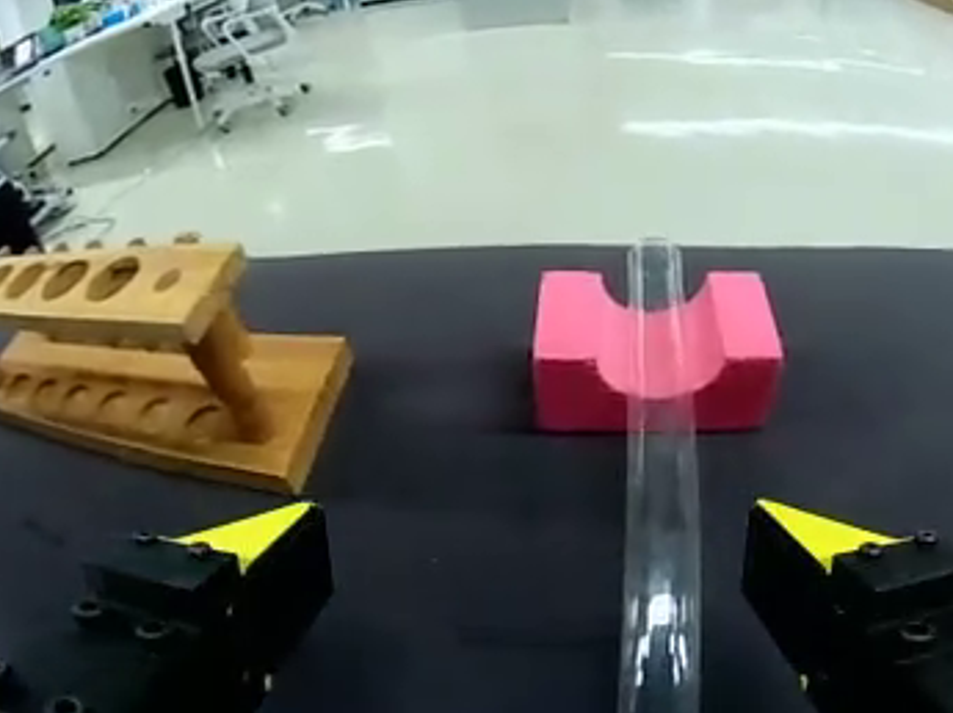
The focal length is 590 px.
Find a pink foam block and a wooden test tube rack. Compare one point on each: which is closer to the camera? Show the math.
Pink foam block: at (584, 360), depth ≈ 17.7 cm
Wooden test tube rack: at (131, 360), depth ≈ 21.7 cm
Depths: 17.7 < 21.7
Closer to the camera: pink foam block
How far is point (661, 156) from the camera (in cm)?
208.0
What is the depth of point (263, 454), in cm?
18.4
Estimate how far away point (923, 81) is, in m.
2.716
